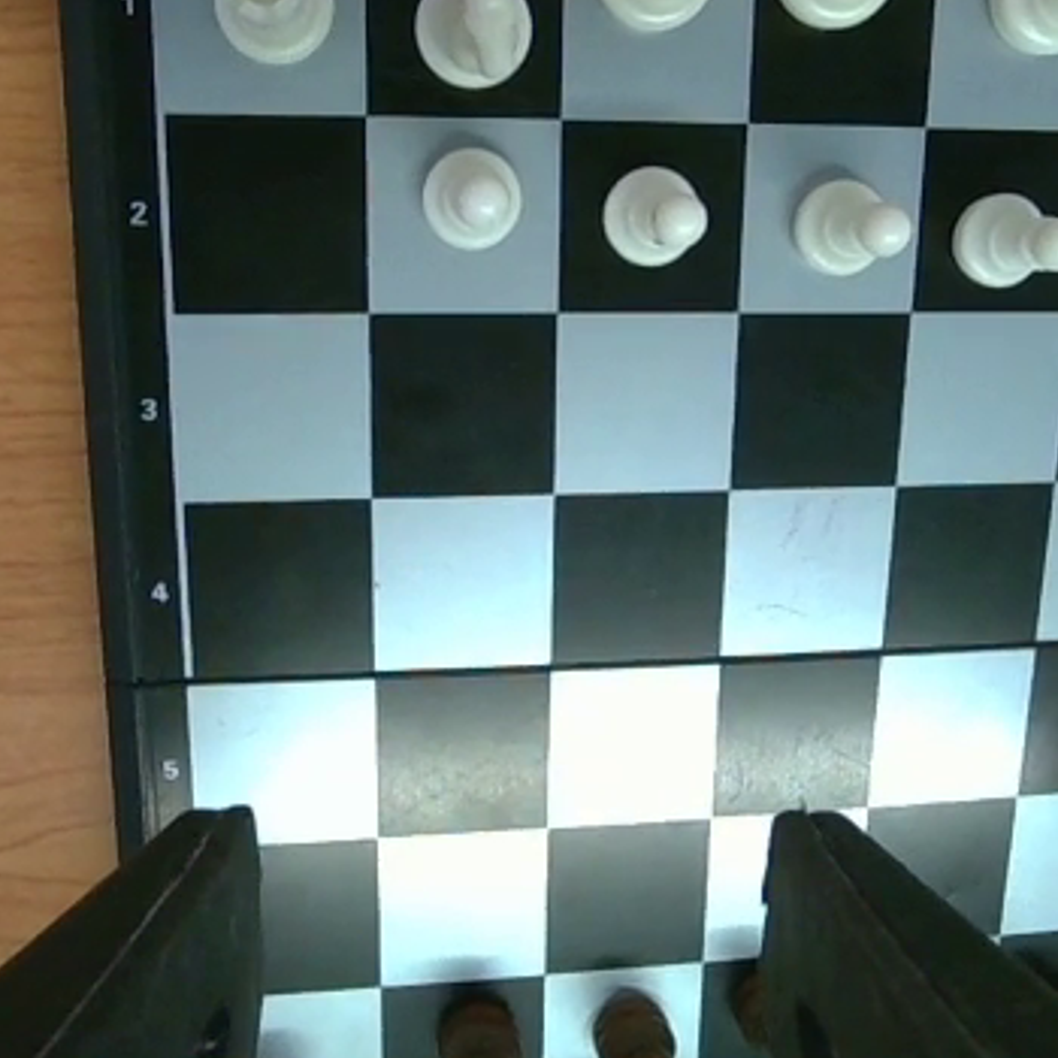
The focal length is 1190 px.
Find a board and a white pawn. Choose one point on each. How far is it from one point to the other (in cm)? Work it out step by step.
Board: pixel (530, 563), depth: about 20.8 cm
White pawn: pixel (1008, 240), depth: about 19.7 cm
Offset in the image plane: about 9.7 cm
Depth offset = 20.8 - 19.7 = 1.1 cm
Total distance = sqrt(offset in the image plane^2 + depth offset^2) = sqrt(9.7^2 + 1.1^2) = 9.8 cm
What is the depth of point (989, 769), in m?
0.23
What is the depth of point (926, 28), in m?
0.20
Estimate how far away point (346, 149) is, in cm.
18.9
